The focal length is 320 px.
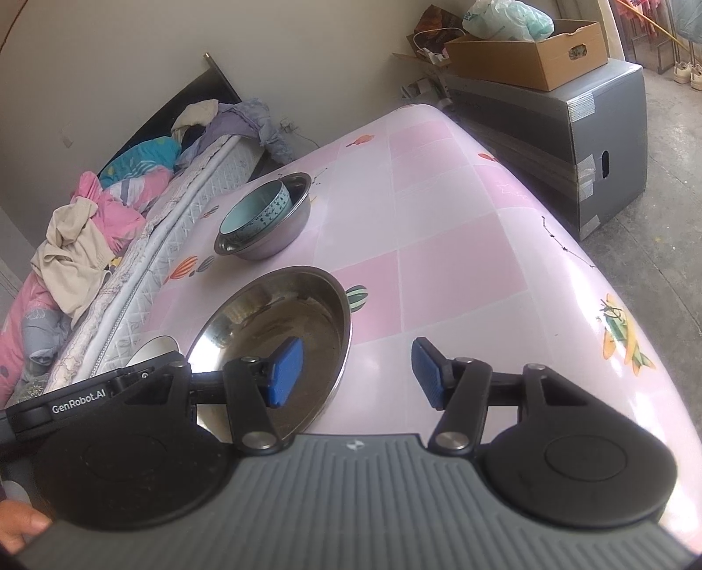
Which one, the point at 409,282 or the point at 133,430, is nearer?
the point at 133,430

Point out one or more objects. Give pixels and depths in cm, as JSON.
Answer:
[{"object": "grey box", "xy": [584, 132], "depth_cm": 54.4}, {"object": "cardboard box", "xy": [526, 56], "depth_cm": 53.7}]

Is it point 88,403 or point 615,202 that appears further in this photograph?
point 615,202

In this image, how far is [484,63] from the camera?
0.688 meters

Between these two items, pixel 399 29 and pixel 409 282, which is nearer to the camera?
pixel 409 282

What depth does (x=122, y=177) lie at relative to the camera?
145.2cm

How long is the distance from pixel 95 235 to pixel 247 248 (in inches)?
36.26

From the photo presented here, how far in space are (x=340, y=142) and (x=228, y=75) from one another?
60.40 inches

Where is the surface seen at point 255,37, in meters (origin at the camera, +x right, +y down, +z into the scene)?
(-0.576, -1.322, 1.486)

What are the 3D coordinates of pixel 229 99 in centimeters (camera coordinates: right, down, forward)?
(-75.9, -101.2, 169.7)

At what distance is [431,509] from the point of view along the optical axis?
3.9 cm

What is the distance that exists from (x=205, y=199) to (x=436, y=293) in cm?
117.3

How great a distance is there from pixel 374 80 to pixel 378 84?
3.3 centimetres

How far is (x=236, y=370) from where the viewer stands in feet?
0.282

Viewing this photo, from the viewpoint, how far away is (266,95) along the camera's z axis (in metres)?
1.738

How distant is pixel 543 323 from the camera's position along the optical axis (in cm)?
18.8

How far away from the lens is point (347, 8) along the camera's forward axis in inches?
55.13

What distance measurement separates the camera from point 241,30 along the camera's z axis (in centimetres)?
144.7
